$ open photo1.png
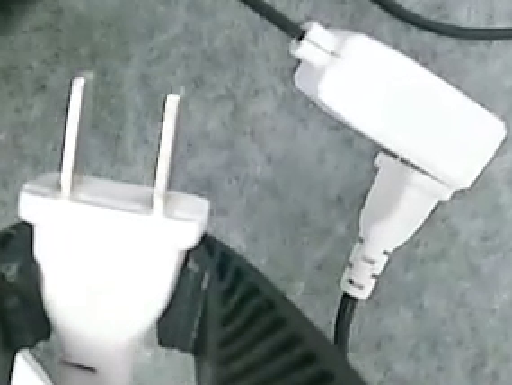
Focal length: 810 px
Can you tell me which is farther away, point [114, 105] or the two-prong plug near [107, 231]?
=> point [114, 105]
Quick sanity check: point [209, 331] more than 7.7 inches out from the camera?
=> no
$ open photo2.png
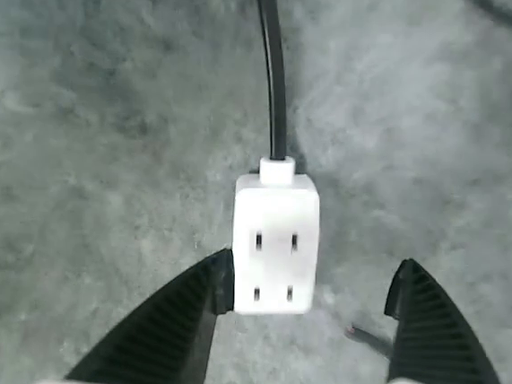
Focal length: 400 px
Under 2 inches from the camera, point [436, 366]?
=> no
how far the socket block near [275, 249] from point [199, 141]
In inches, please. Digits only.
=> 1.8
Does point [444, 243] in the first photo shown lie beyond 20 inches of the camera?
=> no
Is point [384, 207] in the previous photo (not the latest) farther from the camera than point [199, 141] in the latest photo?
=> yes
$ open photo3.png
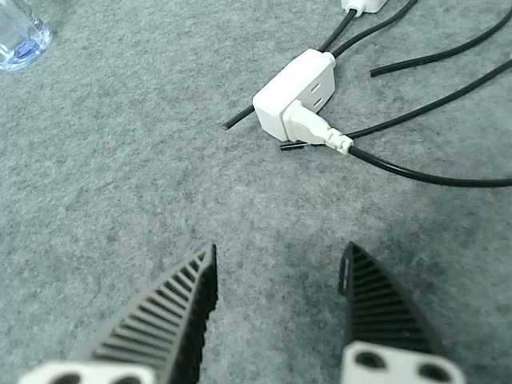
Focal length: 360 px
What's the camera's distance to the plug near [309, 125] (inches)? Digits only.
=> 6.6
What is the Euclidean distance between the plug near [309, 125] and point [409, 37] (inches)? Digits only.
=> 3.4
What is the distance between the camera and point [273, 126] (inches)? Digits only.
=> 7.2
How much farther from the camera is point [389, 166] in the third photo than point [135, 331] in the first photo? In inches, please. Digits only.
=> 1.7
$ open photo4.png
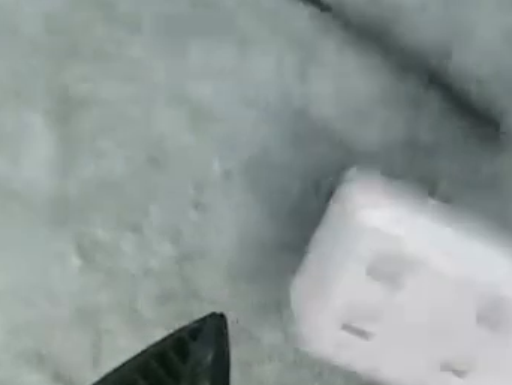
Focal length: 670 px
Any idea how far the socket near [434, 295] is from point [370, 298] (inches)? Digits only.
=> 0.5
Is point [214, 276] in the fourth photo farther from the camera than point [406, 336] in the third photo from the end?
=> yes
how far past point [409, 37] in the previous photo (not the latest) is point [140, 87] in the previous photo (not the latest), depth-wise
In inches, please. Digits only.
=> 1.5
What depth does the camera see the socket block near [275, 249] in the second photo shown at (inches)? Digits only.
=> 5.2
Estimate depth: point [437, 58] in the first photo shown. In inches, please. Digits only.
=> 9.5
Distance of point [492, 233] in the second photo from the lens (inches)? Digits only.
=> 6.0
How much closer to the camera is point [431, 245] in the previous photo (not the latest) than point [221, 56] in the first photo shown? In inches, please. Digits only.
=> 2.6
